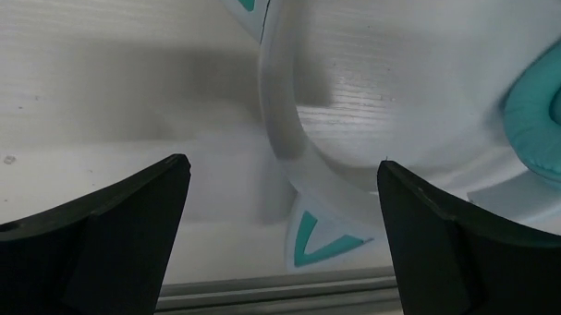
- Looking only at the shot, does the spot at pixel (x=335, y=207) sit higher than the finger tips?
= no
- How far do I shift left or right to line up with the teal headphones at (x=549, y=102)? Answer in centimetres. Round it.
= right 13
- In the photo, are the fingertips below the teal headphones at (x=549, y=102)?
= yes
